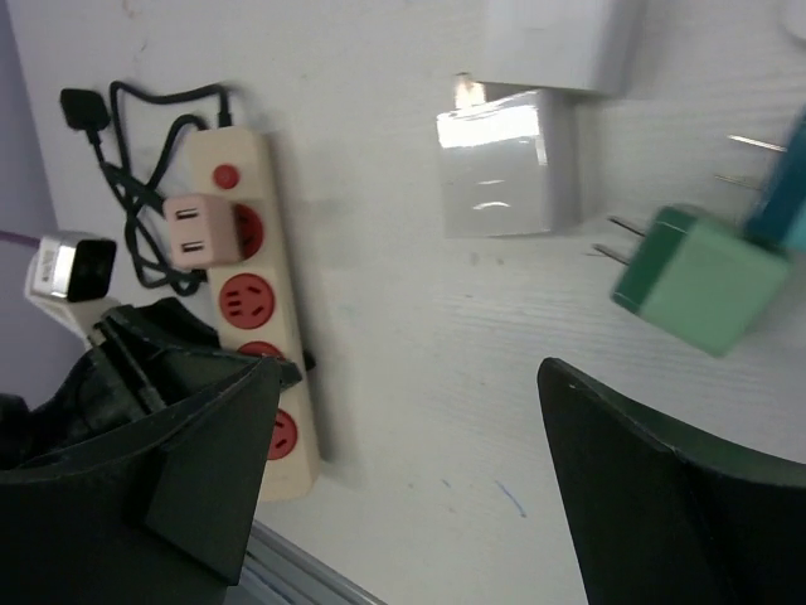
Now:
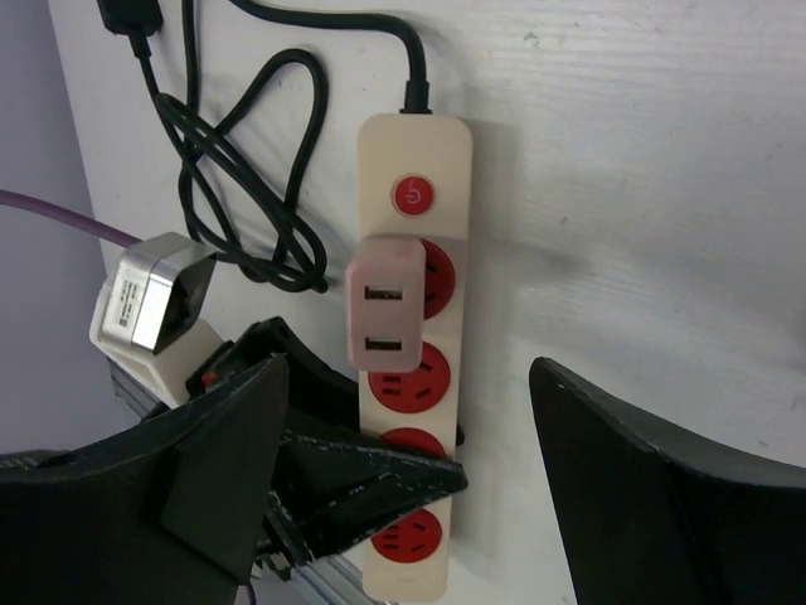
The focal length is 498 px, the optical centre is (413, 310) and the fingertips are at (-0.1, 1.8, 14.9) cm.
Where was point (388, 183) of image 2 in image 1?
[212, 174]
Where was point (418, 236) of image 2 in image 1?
[231, 201]
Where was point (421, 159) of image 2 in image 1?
[226, 153]
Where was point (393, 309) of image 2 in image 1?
[194, 224]
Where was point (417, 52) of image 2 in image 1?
[224, 97]
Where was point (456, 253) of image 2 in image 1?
[260, 209]
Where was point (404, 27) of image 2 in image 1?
[221, 87]
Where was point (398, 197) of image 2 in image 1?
[216, 179]
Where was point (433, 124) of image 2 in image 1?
[231, 130]
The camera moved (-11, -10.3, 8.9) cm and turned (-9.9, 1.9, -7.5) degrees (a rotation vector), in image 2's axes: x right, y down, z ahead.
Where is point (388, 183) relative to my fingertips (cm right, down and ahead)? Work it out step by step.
Same point in image 1: (212, 174)
Lens distortion: small
Without the rotation = (212, 174) rotated by (9.9, -1.9, 7.5) degrees = (205, 44)
Parallax in x = 205 - 388 = -183 px
Pixels from centre = 205 - 413 = -208 px
Depth = (focal length × move right - pixels from centre × move ahead) / parallax = (498 × (-11) - (-208) × 8.9) / (-183) = (-5478 - (-1851.2)) / (-183) = -3626.8 / (-183) = 19.8 cm
Right of the camera = (x - centre x) × depth / focal length = (388 - 413) × 19.8 / 498 = -1.0 cm
Down from the camera = (y - centre y) × depth / focal length = (183 - 310) × 19.8 / 498 = -5.0 cm
Offset = (right, down, depth) - fingertips = (-1.0, -5.0, 19.8) - (-0.1, 1.8, 14.9) = (-0.9, -6.8, 4.9) cm
Would closing now pinch that exact spot? no
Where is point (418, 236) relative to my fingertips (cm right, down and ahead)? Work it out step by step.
Same point in image 1: (231, 201)
Lens distortion: small
Without the rotation = (231, 201) rotated by (9.9, -1.9, 7.5) degrees = (223, 78)
Parallax in x = 223 - 418 = -195 px
Pixels from centre = 223 - 413 = -190 px
Depth = (focal length × move right - pixels from centre × move ahead) / parallax = (498 × (-11) - (-190) × 8.9) / (-195) = (-5478 - (-1691)) / (-195) = -3787 / (-195) = 19.4 cm
Right of the camera = (x - centre x) × depth / focal length = (418 - 413) × 19.4 / 498 = 0.2 cm
Down from the camera = (y - centre y) × depth / focal length = (236 - 310) × 19.4 / 498 = -2.9 cm
Offset = (right, down, depth) - fingertips = (0.2, -2.9, 19.4) - (-0.1, 1.8, 14.9) = (0.3, -4.7, 4.5) cm
Would closing now pinch that exact spot? no
